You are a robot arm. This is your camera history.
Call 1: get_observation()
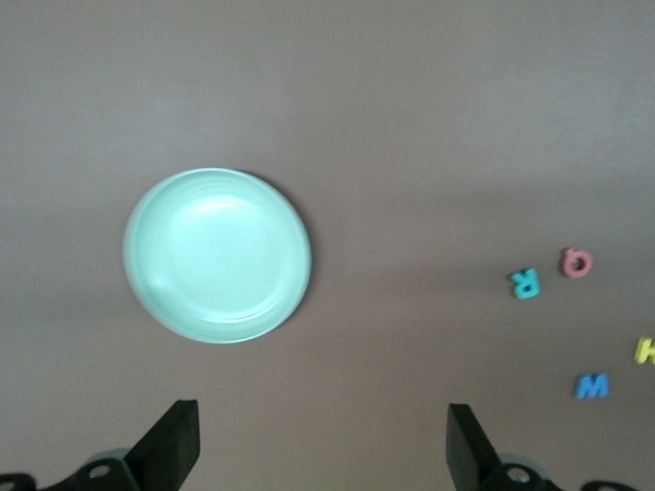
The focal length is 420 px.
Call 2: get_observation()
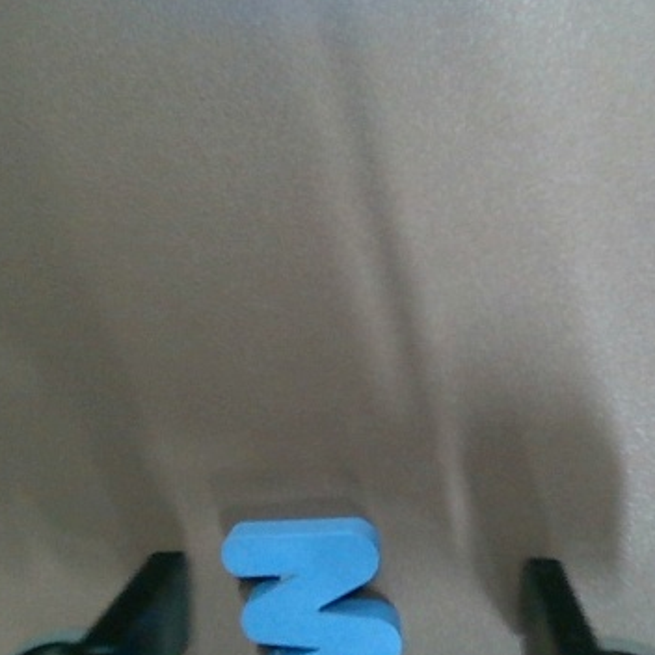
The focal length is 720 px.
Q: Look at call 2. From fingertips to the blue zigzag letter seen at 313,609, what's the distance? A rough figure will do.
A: 0.02 m
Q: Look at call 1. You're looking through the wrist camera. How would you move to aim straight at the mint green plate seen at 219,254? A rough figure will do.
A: 0.14 m left; 0.05 m up
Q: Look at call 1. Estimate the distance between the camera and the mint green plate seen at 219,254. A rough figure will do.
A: 0.48 m
